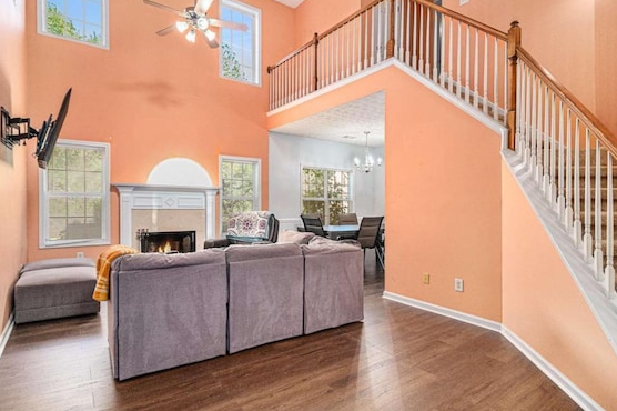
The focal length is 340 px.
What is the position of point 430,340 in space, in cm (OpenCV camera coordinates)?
(110, 122, 312)

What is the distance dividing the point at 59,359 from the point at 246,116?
5390mm

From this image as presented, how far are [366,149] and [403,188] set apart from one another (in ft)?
14.4

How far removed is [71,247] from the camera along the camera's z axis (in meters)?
5.20

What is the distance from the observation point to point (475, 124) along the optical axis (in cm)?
354

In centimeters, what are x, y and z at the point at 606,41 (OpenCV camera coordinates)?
(335, -184, 390)

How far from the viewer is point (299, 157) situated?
7763mm

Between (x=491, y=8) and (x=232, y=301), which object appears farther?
(x=491, y=8)

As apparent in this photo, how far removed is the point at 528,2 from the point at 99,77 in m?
6.26

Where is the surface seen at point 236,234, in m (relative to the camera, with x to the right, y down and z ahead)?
(-1.33, 0.55, 6.33)

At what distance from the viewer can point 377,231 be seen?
6.05m

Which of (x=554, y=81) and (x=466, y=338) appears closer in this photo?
(x=554, y=81)

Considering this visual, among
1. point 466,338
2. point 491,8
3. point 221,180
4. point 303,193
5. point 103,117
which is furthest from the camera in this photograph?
point 303,193

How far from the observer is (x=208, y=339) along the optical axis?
8.73ft

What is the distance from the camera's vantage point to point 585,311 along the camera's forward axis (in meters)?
2.12

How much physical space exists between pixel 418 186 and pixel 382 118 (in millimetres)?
2393

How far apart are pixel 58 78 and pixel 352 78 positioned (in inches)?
175

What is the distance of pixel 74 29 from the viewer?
212 inches

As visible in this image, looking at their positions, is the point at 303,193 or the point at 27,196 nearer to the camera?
the point at 27,196

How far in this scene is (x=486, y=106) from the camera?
3.58 meters

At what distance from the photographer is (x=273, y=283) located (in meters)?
2.98

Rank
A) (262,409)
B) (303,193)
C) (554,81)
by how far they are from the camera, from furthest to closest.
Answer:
1. (303,193)
2. (554,81)
3. (262,409)

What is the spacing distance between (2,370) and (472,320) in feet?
13.4
